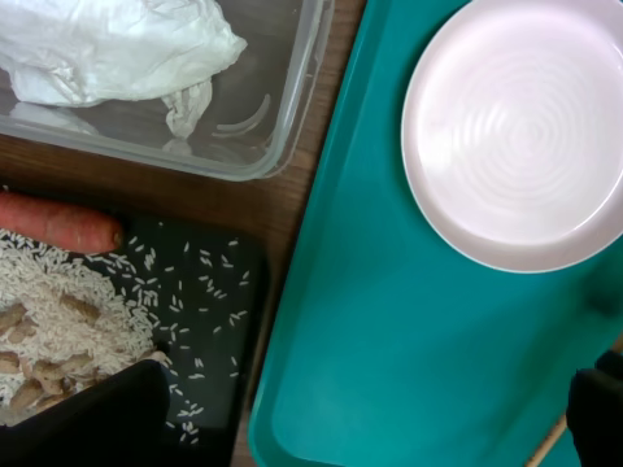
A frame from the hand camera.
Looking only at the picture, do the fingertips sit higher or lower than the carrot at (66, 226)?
lower
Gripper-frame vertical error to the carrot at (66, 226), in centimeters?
down by 3.1 cm
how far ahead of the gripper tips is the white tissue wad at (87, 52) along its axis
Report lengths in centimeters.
about 16.7 cm
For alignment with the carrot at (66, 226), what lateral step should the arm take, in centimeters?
left by 17.7 cm
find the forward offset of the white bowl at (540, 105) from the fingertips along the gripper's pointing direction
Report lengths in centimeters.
about 22.5 cm
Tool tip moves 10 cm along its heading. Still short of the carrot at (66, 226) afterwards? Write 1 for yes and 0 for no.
1
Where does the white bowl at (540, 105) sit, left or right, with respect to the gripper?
right
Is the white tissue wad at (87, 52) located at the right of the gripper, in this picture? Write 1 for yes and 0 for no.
0
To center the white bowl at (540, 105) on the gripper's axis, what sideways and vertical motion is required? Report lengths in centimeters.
right by 11.6 cm, then up by 2.5 cm
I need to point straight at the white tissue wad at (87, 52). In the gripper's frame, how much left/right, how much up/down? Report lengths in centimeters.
left by 14.7 cm, then up by 6.2 cm
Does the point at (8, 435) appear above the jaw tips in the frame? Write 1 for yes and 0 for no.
0
